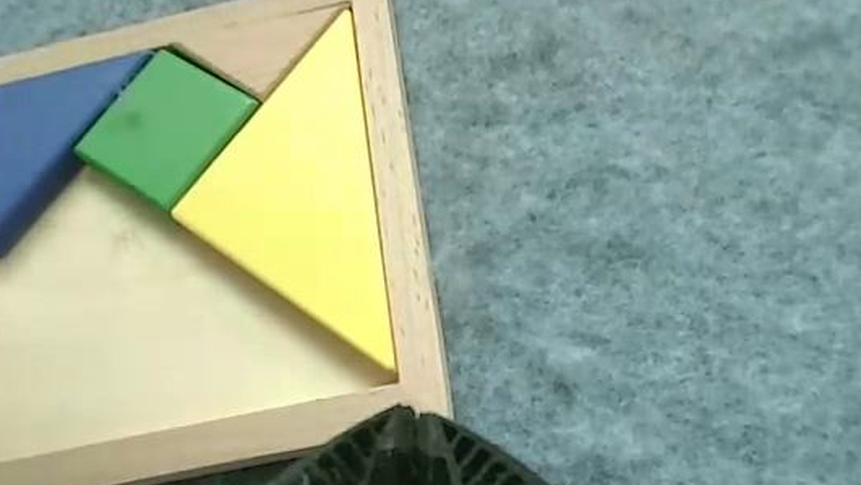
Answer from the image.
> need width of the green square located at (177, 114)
Looks like 0.034 metres.
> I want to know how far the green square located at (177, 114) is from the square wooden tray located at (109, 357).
That's roughly 0.061 metres.
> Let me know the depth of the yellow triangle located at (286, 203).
Roughly 0.168 metres from the viewpoint.
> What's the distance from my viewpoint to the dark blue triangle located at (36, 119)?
Depth: 0.187 metres.
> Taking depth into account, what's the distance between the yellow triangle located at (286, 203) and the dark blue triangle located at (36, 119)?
It comes to 0.075 metres.
